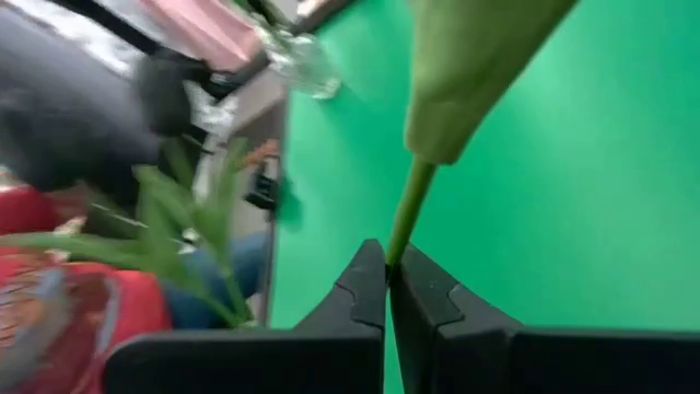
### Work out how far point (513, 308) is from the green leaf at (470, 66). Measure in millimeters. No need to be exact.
270 mm

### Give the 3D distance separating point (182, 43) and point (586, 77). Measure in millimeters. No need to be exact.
3301 mm

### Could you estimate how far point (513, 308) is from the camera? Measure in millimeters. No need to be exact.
281 mm

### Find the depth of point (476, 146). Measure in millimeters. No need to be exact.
373 mm

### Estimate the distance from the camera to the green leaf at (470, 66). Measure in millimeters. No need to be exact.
61 mm

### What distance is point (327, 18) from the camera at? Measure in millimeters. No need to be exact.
751 mm

